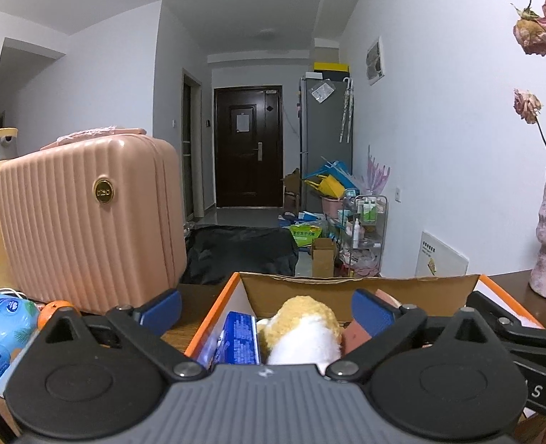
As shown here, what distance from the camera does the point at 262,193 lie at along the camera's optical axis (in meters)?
4.673

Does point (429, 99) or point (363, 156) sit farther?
point (363, 156)

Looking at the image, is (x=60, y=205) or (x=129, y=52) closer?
(x=60, y=205)

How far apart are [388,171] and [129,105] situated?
7.916 feet

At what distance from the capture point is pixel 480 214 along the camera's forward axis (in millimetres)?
801

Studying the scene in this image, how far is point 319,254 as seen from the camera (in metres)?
1.981

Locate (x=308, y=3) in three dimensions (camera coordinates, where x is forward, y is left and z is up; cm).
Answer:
(224.1, -40.8, 243.8)

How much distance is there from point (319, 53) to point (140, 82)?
2310 millimetres

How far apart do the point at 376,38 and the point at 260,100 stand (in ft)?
9.357

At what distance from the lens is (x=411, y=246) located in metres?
1.417

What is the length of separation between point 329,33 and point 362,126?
1579 millimetres

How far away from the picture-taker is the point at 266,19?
8.829 ft

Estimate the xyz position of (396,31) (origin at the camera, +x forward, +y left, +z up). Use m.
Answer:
(1.288, -0.817, 1.250)

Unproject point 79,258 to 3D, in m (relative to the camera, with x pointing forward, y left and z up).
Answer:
(0.265, 0.238, -0.045)

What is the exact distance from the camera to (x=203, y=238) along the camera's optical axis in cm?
114.4

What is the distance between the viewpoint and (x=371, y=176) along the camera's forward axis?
6.980 feet

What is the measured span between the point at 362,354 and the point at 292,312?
0.143m

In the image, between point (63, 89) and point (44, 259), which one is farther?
point (63, 89)

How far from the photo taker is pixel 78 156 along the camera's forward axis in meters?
0.234

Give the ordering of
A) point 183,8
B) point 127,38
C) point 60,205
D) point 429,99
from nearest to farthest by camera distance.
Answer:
1. point 60,205
2. point 429,99
3. point 127,38
4. point 183,8

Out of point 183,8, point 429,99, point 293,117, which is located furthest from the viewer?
point 293,117

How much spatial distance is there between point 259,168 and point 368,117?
8.781 ft

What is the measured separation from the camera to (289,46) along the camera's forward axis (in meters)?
3.592
